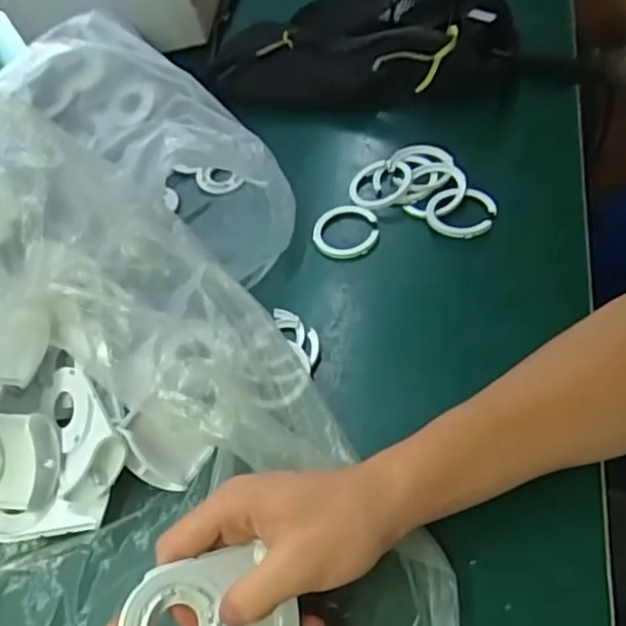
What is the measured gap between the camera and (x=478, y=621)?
316 millimetres

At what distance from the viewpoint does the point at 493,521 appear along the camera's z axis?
0.34 m

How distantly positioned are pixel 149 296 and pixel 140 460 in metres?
0.12

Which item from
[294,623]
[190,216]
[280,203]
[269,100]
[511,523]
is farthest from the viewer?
[269,100]

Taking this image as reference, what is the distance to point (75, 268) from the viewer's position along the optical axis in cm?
43.8

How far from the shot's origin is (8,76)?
562 millimetres

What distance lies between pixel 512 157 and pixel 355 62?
16.0cm

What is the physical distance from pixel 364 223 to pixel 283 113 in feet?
0.55

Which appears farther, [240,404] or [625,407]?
[240,404]

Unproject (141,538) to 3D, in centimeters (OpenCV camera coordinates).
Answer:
(-10.4, 13.7, 38.3)

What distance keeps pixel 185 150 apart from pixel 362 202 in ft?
0.48

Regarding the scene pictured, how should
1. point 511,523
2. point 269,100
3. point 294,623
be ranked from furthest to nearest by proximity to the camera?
point 269,100 > point 511,523 > point 294,623

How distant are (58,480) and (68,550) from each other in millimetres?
43

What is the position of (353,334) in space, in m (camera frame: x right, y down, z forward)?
(0.028, 0.015, 0.451)

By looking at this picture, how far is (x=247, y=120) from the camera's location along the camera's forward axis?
602mm

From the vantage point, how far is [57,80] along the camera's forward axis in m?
0.57

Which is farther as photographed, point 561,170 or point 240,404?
point 561,170

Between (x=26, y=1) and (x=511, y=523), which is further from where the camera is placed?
(x=26, y=1)

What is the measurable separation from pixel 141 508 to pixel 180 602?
0.380 feet

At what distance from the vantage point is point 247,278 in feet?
1.62

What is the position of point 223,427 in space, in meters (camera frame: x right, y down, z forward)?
(-0.052, 0.067, 0.373)

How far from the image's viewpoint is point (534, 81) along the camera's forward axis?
58.8cm

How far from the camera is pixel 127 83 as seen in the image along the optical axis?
586 millimetres
